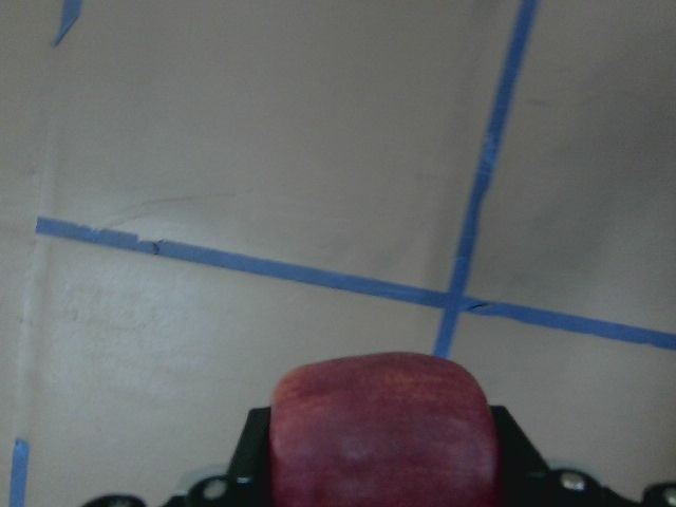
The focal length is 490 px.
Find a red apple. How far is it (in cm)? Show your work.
Location: (378, 430)
Endpoints: (270, 429), (494, 429)
Size in pixels = 494 - 270 = 224 px
Actual size ≈ 6.2 cm
Distance = focal length * actual size / size in pixels = 490 * 6.2 / 224 = 13.6 cm
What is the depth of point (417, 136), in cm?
27.7
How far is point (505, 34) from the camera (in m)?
0.268
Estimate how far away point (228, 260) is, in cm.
28.7
